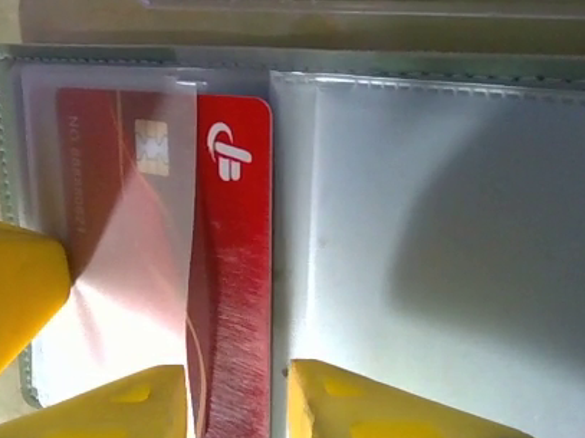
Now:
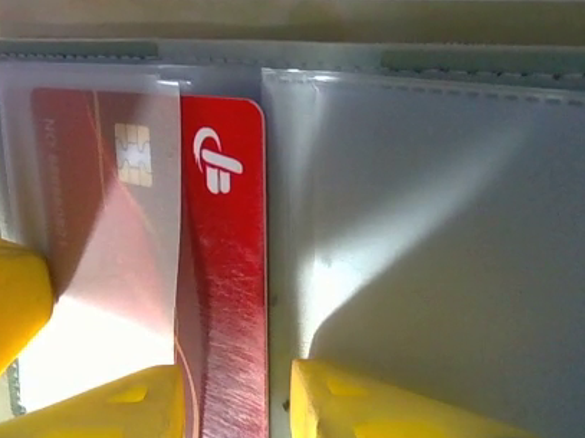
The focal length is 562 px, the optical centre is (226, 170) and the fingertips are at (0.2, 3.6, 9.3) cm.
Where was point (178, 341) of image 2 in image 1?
[189, 315]
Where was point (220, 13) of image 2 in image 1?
[231, 23]
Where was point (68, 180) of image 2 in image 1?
[89, 171]
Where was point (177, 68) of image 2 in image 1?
[194, 70]
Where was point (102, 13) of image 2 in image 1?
[122, 22]
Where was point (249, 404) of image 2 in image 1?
[253, 370]
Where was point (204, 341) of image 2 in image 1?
[213, 314]
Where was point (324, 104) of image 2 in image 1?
[324, 102]
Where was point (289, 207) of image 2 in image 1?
[294, 193]
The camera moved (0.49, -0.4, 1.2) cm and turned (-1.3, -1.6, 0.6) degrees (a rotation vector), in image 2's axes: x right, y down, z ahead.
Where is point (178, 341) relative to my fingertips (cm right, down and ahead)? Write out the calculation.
Match in image 1: (189, 315)
Lens distortion: small
Without the rotation = (189, 315) rotated by (1.3, 1.6, -0.6) degrees = (206, 302)
Shift in y = 302 - 341 = -39 px
Pixels from centre = 302 - 170 = 132 px
Depth = (focal length * move down - pixels from centre * move ahead) / shift = (562 * (-0.4) - 132 * 1.2) / (-39) = (-224.8 - 158.4) / (-39) = -383.2 / (-39) = 9.8 cm
Right of the camera = (x - centre x) * depth / focal length = (178 - 226) * 9.8 / 562 = -0.8 cm
Down from the camera = (y - centre y) * depth / focal length = (341 - 170) * 9.8 / 562 = 3.0 cm
Offset = (right, down, depth) - fingertips = (-0.8, 3.0, 9.8) - (0.2, 3.6, 9.3) = (-1.0, -0.6, 0.5) cm
Between the fingers? maybe
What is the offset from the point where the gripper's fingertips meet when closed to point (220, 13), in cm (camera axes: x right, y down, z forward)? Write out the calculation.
Match in image 1: (231, 23)
Lens distortion: small
Without the rotation = (231, 23) rotated by (1.3, 1.6, -0.6) degrees = (245, 9)
Shift in x = 245 - 220 = 25 px
Pixels from centre = 245 - 226 = 19 px
Depth = (focal length * move right - pixels from centre * move ahead) / shift = (562 * 0.49 - 19 * 1.2) / 25 = (275.38 - 22.8) / 25 = 252.58 / 25 = 10.1 cm
Right of the camera = (x - centre x) * depth / focal length = (220 - 226) * 10.1 / 562 = -0.1 cm
Down from the camera = (y - centre y) * depth / focal length = (13 - 170) * 10.1 / 562 = -2.8 cm
Offset = (right, down, depth) - fingertips = (-0.1, -2.8, 10.1) - (0.2, 3.6, 9.3) = (-0.3, -6.4, 0.8) cm
Between the fingers? no
